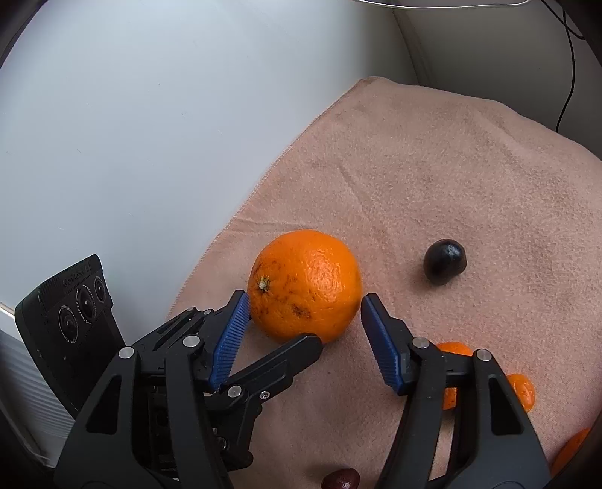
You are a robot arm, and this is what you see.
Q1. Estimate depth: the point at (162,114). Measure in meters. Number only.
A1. 0.144

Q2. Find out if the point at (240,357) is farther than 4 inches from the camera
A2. yes

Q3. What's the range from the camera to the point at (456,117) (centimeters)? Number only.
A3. 15.3

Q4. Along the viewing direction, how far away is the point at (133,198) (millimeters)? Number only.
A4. 160

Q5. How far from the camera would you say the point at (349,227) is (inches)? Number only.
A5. 6.7

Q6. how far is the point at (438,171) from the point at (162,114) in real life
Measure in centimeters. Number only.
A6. 22.2

